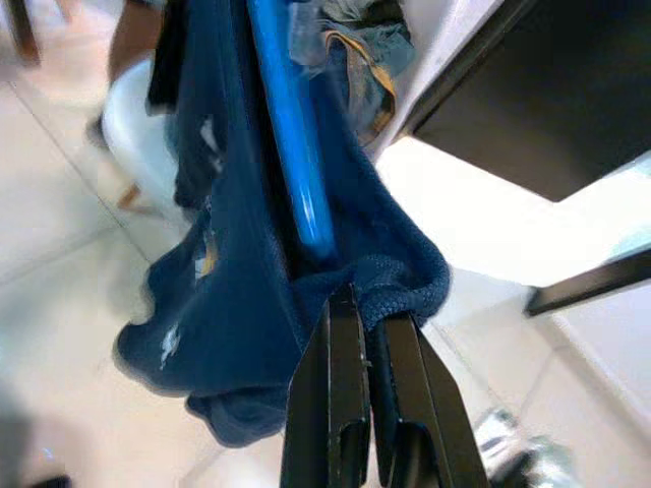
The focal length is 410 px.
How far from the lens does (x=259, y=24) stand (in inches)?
5.50

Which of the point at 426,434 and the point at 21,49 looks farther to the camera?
the point at 21,49

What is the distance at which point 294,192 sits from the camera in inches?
5.07

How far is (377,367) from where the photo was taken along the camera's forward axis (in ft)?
0.254

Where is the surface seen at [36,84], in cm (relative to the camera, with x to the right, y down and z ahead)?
(-68.9, -36.0, 95.8)

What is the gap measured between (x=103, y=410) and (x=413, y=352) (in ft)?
2.686

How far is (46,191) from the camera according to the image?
2.861ft

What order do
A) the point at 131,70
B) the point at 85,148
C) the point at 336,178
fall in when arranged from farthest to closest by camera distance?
the point at 85,148, the point at 131,70, the point at 336,178

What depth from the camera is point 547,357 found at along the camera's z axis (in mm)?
1022

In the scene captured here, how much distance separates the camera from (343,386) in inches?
2.79

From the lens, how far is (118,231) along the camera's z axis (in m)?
0.891

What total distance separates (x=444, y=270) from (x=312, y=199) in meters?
0.047

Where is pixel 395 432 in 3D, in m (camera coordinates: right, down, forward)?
(0.011, 0.032, 0.067)

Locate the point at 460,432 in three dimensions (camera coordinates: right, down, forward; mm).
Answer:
(22, 32, 66)

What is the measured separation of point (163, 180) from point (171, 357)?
404 millimetres

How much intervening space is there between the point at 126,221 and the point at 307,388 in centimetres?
94.5

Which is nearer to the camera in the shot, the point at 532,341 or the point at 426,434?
the point at 426,434

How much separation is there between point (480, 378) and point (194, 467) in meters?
0.643

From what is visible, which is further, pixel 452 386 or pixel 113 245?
pixel 113 245

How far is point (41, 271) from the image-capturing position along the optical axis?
0.811 meters

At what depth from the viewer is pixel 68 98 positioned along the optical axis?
3.207 ft

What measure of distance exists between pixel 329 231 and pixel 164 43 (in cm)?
39.0

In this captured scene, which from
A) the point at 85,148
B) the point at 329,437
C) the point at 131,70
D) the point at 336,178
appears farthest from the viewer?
the point at 85,148
